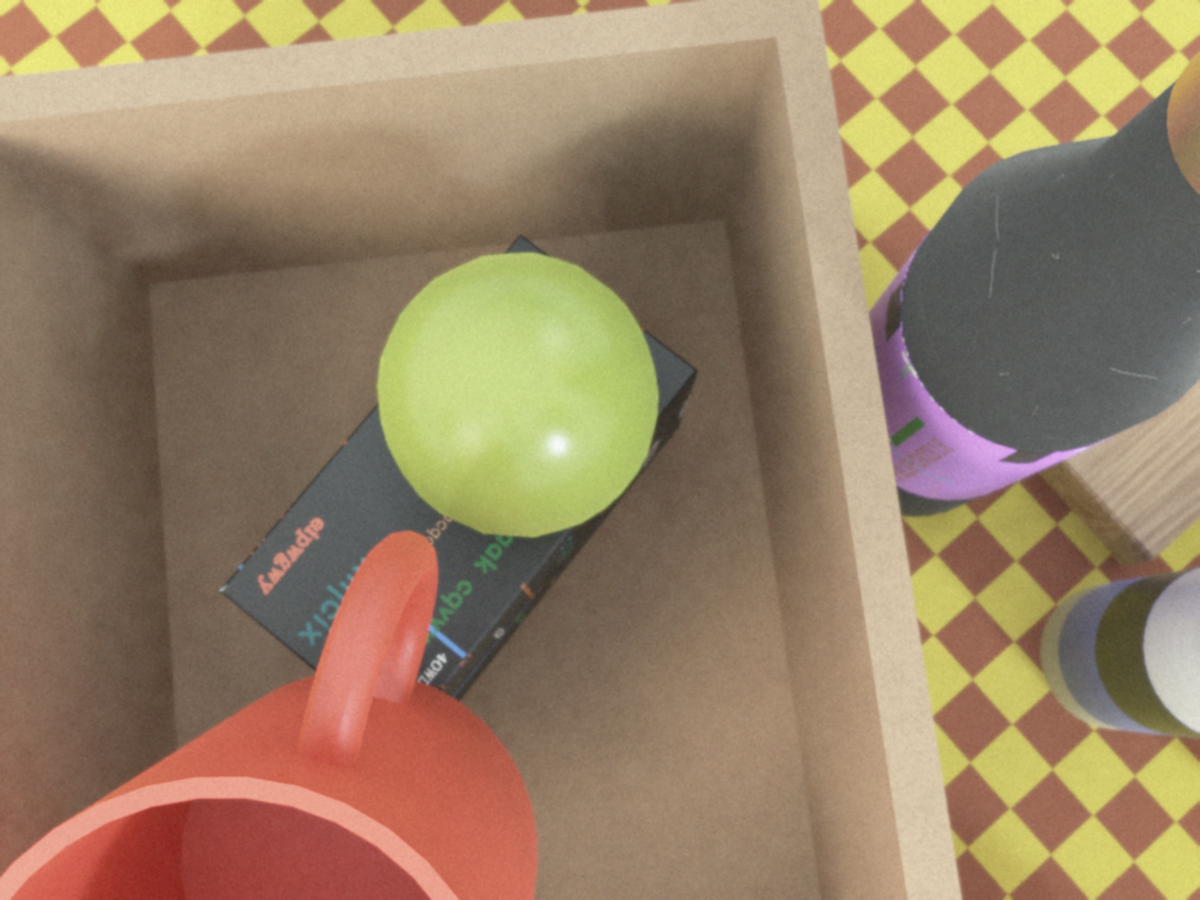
the block at (1137,483) depth from viewpoint: 37 centimeters.
real distance the block at (1137,483) to the mug at (382,792): 25 centimeters.
camera depth of the mug at (382,792): 20 centimeters.
distance from camera to point (608,731): 38 centimeters.
measured depth of point (372,617): 21 centimeters.
